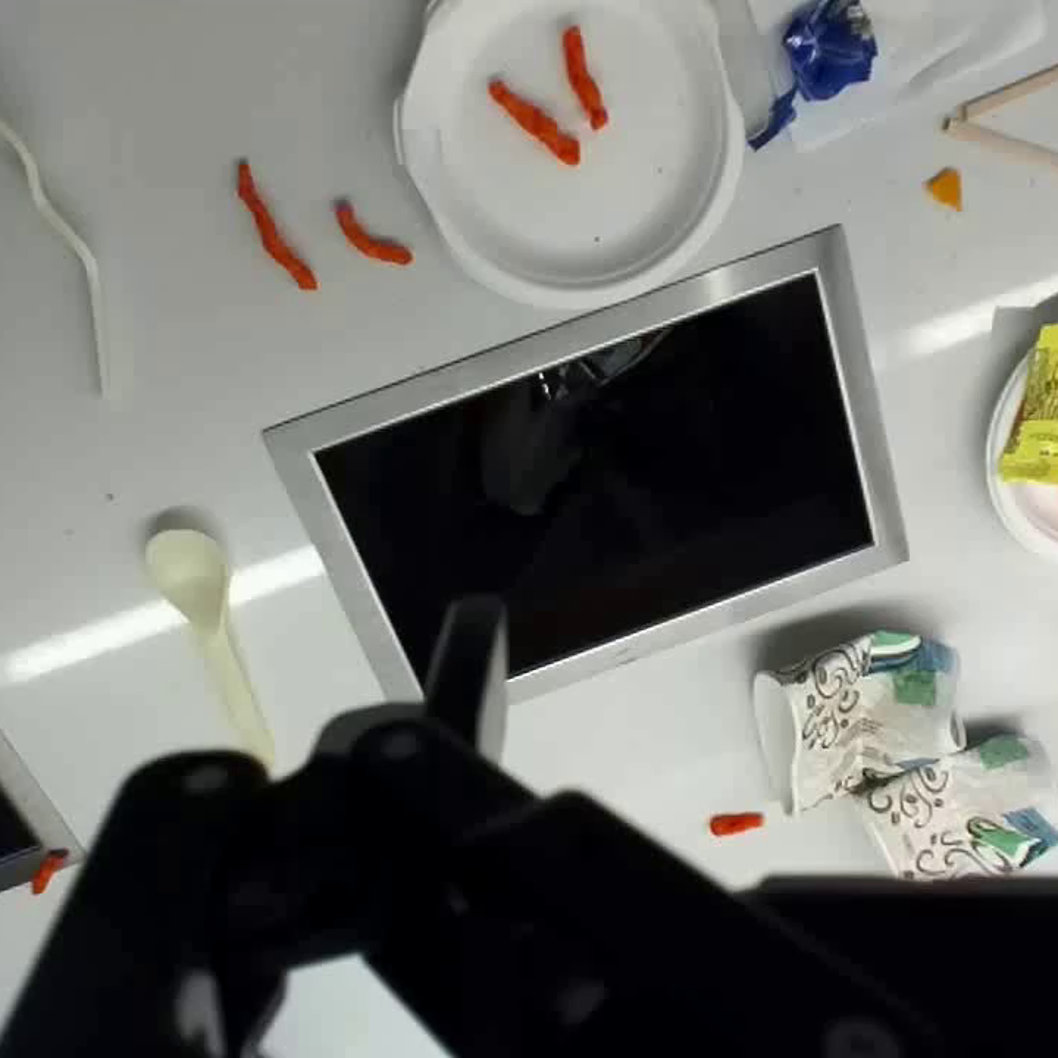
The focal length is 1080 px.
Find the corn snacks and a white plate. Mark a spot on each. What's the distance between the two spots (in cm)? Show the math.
Corn snacks: pixel (535, 121), depth ≈ 45.9 cm
White plate: pixel (654, 207), depth ≈ 48.6 cm
Gap in the image plane ≈ 6.0 cm
Depth gap = 48.6 − 45.9 = 2.7 cm
Distance = √(gap in the image plane² + depth gap²) = √(6.0² + 2.7²) = 6.6 cm
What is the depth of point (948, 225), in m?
0.511
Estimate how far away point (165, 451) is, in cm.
49.5
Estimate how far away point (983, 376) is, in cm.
54.5
